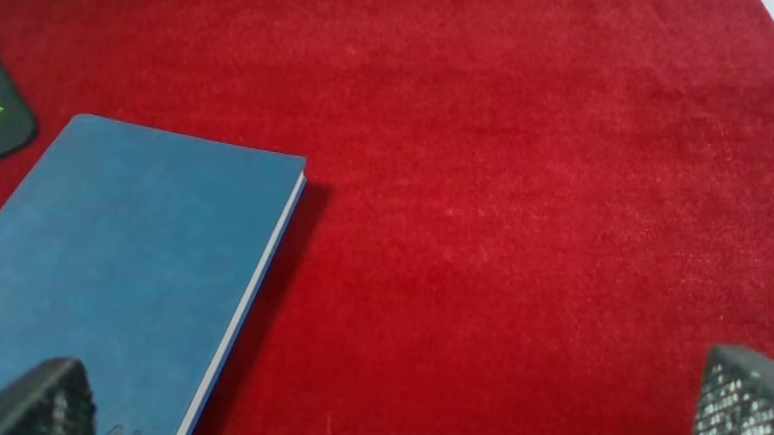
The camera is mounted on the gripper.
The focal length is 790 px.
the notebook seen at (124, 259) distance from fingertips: 13.0 in
